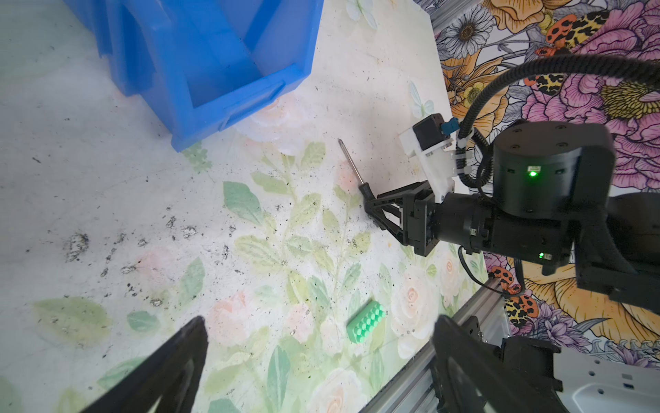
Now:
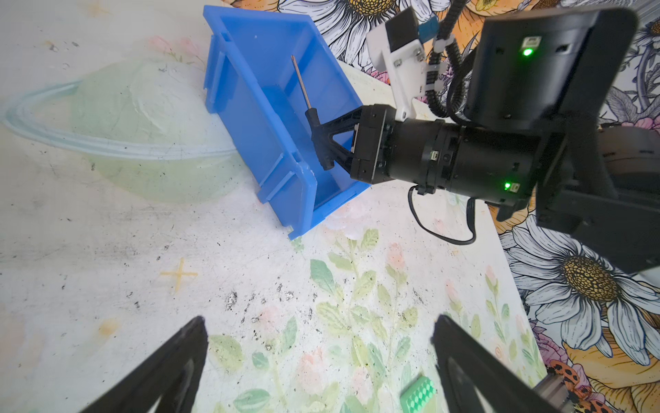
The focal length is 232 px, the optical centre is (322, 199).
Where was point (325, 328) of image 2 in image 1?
[249, 267]
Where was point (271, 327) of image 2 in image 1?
[160, 276]
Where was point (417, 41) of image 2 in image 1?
moved
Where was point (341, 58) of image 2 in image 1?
out of view
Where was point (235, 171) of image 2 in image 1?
[62, 37]
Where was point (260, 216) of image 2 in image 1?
[126, 117]
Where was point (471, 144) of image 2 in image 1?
moved
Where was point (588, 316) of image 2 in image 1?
hidden
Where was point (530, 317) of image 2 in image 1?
hidden
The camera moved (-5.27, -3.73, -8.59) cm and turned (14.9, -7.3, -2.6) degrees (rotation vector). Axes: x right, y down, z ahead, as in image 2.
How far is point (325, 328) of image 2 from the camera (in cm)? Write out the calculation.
Same point in image 1: (249, 267)
Lens distortion: small, but non-square pixels can throw off triangulation
Estimated depth ≈ 30.3 cm
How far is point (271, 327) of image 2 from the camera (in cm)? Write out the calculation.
Same point in image 1: (160, 276)
Lens distortion: small, but non-square pixels can throw off triangulation
Estimated depth ≈ 27.0 cm
